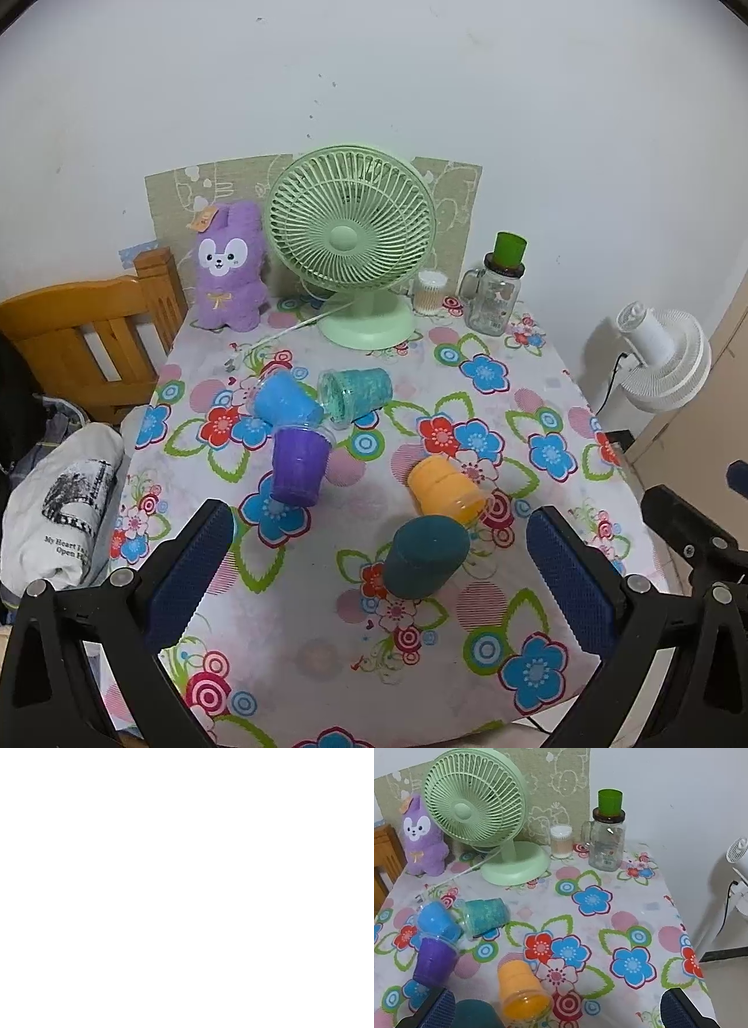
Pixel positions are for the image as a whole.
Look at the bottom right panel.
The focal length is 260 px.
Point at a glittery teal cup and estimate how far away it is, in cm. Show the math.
Location: (486, 916)
Edge pixels: (481, 899), (491, 930)
Size in pixels = sqrt((491 - 481)^2 + (930 - 899)^2) = 33 px
Physical size: about 6.1 cm
Distance from the camera = focal length * physical size / size in pixels = 260 * 6.1 / 33 = 48.1 cm
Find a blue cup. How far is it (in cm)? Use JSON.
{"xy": [438, 921], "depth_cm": 44.5}
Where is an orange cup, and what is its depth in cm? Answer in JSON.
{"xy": [522, 989], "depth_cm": 32.9}
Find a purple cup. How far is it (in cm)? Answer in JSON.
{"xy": [434, 961], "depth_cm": 38.6}
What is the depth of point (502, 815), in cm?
41.6
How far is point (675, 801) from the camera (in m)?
0.610
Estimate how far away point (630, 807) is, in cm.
63.1
